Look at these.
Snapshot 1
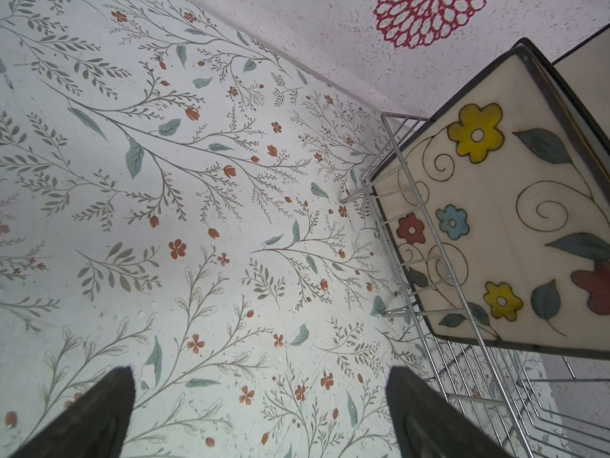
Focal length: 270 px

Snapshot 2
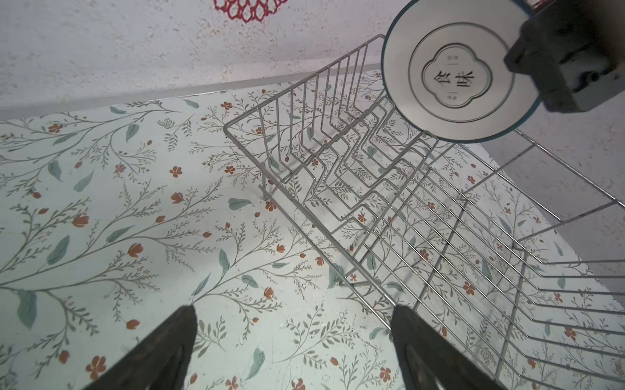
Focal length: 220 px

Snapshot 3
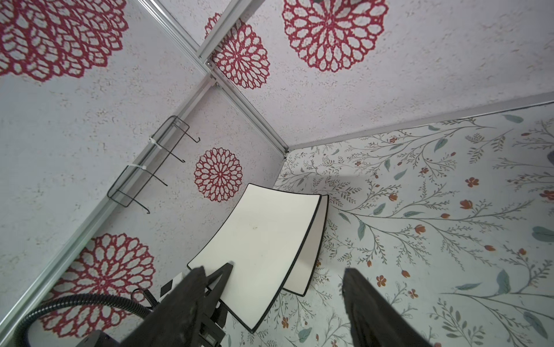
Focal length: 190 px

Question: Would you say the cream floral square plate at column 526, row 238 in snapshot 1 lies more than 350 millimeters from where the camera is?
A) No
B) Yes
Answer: A)

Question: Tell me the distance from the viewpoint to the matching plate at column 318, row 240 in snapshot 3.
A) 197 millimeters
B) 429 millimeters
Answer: B)

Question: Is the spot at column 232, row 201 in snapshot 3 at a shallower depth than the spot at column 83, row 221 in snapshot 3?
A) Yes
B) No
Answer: B)

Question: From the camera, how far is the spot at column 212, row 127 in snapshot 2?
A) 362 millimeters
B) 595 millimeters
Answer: A)

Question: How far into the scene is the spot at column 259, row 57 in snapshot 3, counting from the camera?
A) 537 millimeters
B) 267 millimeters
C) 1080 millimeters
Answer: A)

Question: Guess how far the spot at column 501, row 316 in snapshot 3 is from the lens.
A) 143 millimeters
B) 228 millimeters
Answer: B)

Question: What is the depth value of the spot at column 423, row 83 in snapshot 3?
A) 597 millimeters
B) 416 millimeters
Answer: B)

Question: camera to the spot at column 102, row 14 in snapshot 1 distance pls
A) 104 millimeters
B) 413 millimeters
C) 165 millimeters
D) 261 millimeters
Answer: D)

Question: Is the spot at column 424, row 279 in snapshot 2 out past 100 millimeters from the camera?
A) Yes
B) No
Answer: A)

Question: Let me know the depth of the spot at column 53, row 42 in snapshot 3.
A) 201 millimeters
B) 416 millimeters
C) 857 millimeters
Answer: B)

